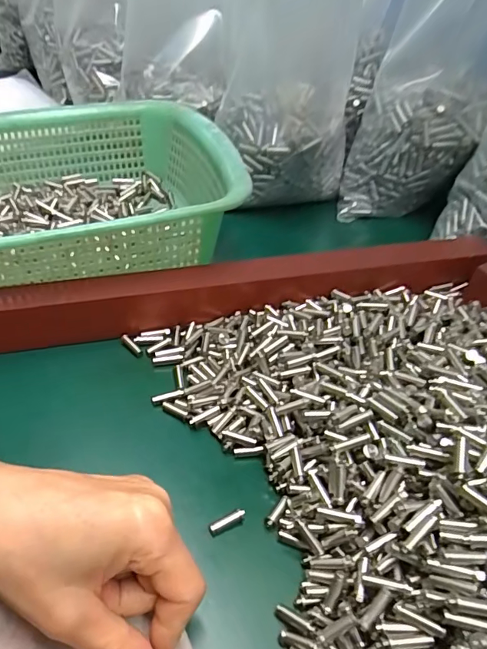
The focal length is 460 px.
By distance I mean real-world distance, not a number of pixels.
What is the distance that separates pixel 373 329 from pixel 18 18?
2.335ft

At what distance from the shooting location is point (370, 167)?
1.607 feet

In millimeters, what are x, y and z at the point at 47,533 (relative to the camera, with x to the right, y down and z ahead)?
(-73, 78, 152)

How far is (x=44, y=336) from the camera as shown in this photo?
31.8cm

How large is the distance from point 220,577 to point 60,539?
10.1cm

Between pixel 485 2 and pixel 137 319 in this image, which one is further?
pixel 485 2

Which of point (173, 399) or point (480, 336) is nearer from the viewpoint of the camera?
point (173, 399)

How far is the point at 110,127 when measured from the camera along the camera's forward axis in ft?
1.547

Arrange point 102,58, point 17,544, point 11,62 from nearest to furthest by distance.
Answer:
point 17,544
point 102,58
point 11,62

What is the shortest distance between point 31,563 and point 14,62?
838 mm

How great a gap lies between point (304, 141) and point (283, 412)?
277 millimetres

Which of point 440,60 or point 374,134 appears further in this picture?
point 374,134

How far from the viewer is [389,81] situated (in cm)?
47.8

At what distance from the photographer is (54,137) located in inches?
17.97

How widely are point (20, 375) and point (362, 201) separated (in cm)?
36.7

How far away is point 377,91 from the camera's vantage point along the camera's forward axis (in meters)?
0.492

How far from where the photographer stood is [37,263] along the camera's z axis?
31.1cm

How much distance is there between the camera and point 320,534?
0.228 metres

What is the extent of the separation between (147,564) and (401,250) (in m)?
0.313

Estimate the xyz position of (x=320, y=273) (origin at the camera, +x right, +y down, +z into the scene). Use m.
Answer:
(0.054, -0.032, 0.364)

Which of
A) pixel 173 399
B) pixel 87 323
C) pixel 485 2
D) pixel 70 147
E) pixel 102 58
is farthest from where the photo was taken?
pixel 102 58

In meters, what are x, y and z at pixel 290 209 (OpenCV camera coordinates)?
(0.044, -0.111, 0.515)

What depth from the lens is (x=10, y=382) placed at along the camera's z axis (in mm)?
308
